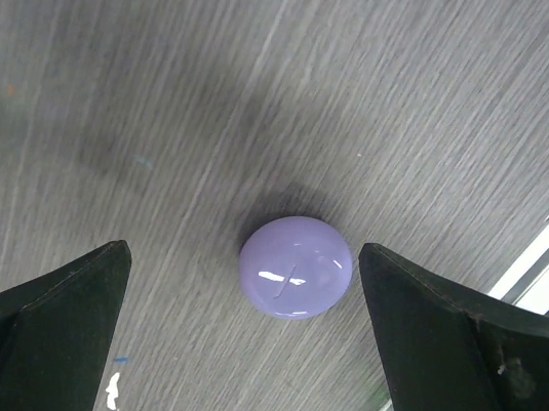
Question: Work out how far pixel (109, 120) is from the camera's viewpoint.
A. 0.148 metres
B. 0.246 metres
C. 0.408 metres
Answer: A

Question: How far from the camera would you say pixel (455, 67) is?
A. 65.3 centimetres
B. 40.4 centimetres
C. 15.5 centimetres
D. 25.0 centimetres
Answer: C

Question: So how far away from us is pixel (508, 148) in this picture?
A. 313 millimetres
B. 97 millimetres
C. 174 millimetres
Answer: C

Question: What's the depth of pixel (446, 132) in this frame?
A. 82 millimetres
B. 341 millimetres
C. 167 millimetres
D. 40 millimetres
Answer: C

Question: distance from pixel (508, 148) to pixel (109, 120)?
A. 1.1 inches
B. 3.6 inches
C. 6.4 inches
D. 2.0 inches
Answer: C

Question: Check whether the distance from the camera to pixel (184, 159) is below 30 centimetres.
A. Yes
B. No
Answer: A

